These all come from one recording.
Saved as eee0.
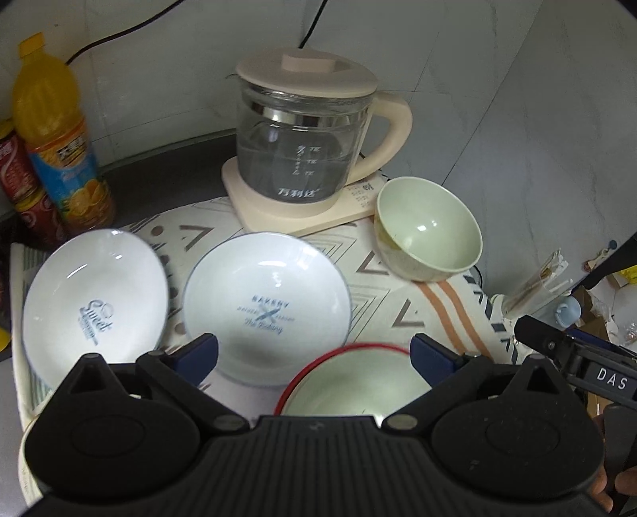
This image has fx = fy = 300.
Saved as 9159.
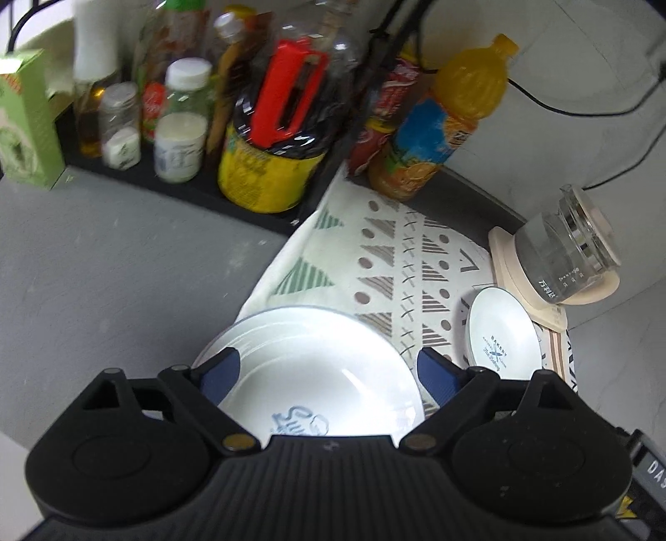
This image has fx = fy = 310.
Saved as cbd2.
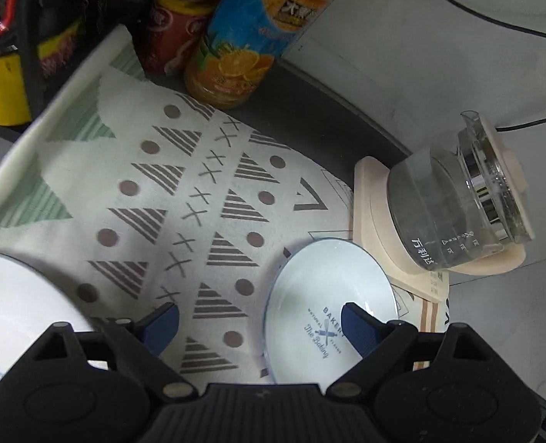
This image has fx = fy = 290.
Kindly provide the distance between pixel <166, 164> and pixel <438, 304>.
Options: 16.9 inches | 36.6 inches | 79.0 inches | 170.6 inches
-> 16.9 inches
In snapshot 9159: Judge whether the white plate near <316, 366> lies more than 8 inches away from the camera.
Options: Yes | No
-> Yes
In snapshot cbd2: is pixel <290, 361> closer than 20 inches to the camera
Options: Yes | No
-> Yes
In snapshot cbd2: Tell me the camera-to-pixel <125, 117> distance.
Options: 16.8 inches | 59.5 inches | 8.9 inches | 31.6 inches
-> 8.9 inches
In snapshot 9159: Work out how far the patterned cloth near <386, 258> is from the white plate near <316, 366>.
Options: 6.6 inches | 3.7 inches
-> 6.6 inches
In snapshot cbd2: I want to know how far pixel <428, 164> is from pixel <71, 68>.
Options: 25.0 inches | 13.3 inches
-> 13.3 inches
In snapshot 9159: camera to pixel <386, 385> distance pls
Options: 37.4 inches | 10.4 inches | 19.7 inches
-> 10.4 inches
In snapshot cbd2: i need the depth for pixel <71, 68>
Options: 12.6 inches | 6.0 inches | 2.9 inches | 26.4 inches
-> 6.0 inches
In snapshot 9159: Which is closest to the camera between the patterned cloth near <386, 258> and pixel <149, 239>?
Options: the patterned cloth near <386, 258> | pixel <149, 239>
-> pixel <149, 239>
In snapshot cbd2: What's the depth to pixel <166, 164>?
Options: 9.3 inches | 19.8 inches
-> 9.3 inches
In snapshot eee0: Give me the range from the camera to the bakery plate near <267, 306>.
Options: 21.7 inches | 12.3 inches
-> 12.3 inches
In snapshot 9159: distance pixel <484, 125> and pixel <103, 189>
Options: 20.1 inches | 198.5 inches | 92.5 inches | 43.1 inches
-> 20.1 inches
